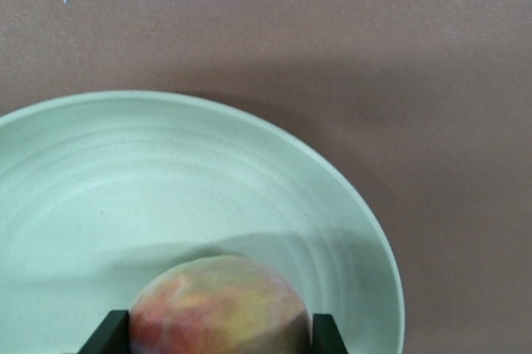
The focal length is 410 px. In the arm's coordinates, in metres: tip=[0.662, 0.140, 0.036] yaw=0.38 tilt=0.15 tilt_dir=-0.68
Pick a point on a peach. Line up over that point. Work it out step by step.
Peach: at (221, 333)
Going straight down, the gripper lands at: (224, 329)
Error right in the image ≈ -0.001 m
Error up in the image ≈ 0.017 m
Image right, in the arm's axes = (cos(yaw), sin(yaw)) = (cos(0.38), sin(0.38)) = (0.929, 0.371)
Image up, in the arm's axes = (-sin(yaw), cos(yaw)) = (-0.371, 0.929)
Move = error right * image right + error up * image up = -0.001 * (0.929, 0.371) + 0.017 * (-0.371, 0.929) = (-0.007, 0.015) m
Goal = tip + move = (0.662, 0.140) + (-0.007, 0.015) = (0.655, 0.155) m
Length of the move = sqrt((-0.007)^2 + 0.015^2) = 0.017 m
Lined up already (within 0.02 m)? 0.017 < 0.02, so yes
